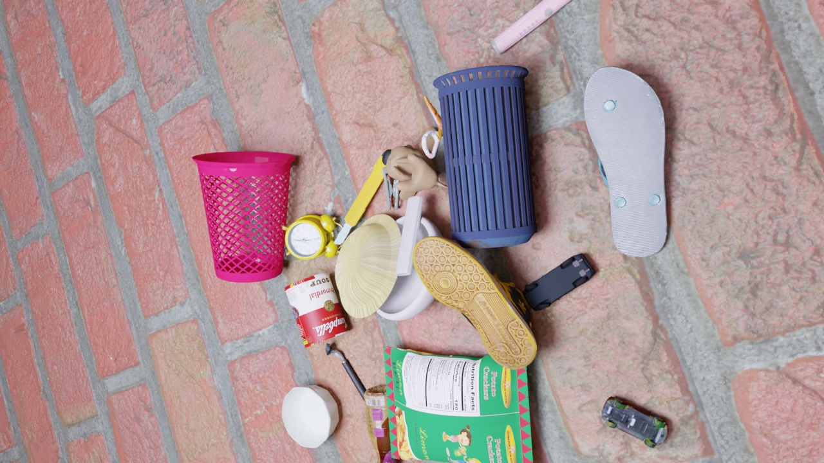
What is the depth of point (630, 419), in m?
0.825
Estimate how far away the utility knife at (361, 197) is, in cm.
105.2
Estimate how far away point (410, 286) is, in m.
0.943
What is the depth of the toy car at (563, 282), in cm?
88.6
